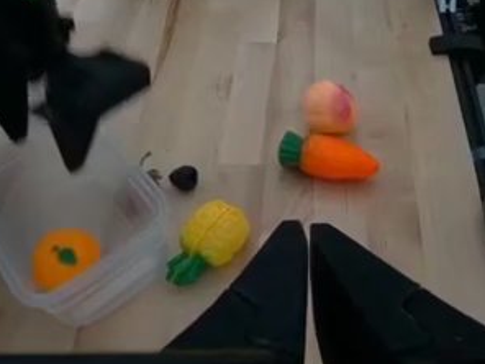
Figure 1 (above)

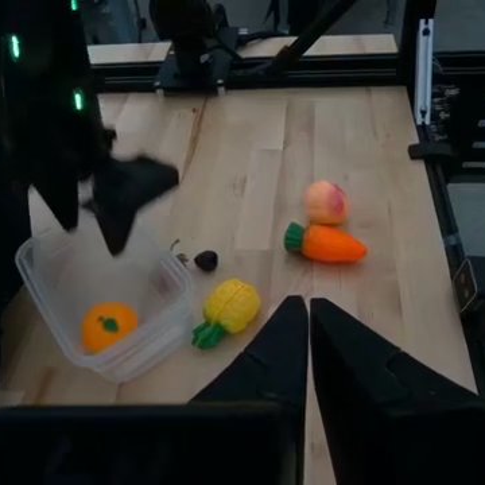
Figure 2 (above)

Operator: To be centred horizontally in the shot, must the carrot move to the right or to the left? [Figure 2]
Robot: left
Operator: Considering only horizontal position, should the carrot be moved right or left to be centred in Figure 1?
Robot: left
